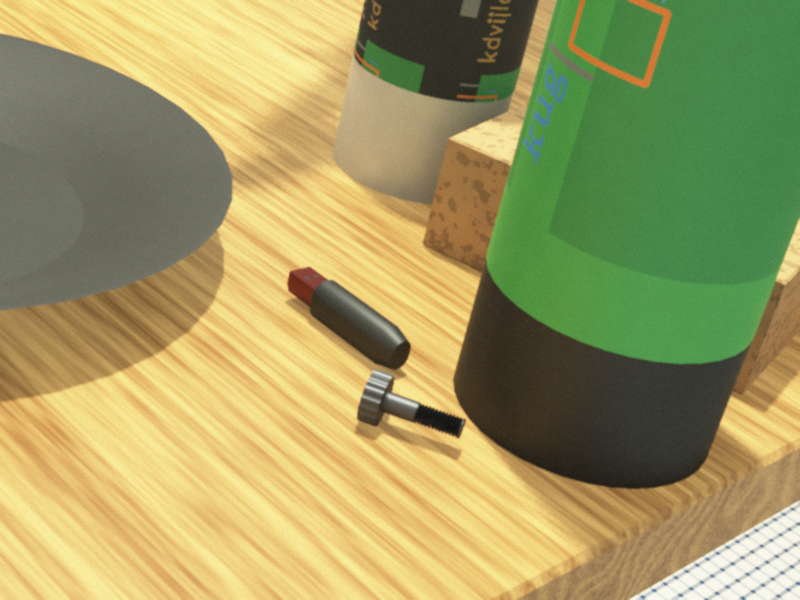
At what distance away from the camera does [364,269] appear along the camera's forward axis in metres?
0.464

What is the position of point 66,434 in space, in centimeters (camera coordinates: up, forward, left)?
(-3.3, 35.4, 8.1)

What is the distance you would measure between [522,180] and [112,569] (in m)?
0.142

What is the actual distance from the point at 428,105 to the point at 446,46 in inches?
0.87

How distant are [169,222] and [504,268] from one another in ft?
0.351

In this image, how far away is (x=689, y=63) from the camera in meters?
0.330

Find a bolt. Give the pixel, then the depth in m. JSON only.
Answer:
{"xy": [402, 407], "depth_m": 0.381}

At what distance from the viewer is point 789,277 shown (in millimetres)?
430

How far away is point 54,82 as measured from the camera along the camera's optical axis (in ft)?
1.630

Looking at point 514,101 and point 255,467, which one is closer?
point 255,467

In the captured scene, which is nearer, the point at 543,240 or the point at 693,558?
the point at 543,240

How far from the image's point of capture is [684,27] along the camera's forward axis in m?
0.327

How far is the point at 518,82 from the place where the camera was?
65.7 cm

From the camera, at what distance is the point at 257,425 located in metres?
0.375

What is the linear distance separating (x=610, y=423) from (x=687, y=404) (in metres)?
0.021

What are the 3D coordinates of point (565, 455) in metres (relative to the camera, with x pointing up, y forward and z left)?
(-0.041, 0.381, -0.044)

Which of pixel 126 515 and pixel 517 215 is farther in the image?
pixel 517 215

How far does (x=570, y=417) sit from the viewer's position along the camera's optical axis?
0.376 metres
